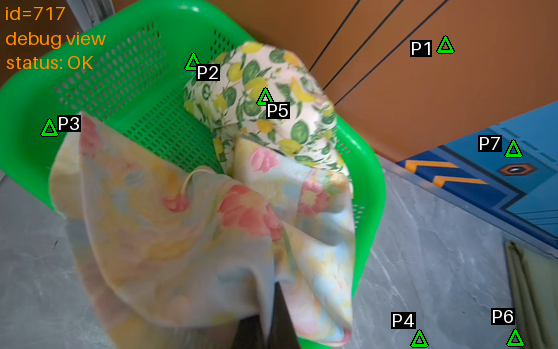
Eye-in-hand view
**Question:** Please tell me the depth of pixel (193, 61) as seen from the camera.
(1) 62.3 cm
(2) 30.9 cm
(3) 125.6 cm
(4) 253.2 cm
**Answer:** 2

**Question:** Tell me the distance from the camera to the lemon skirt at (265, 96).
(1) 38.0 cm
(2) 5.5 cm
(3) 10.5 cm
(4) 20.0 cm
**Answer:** 4

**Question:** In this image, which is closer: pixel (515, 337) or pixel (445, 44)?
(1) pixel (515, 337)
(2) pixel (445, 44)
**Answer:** 2

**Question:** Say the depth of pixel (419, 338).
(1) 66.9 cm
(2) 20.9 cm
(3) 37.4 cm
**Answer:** 3

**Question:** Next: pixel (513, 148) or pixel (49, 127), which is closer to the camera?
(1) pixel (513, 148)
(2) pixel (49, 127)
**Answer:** 2

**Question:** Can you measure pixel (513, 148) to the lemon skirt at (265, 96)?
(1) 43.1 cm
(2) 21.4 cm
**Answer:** 1

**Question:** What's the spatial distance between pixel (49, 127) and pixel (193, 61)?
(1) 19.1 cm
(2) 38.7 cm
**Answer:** 1

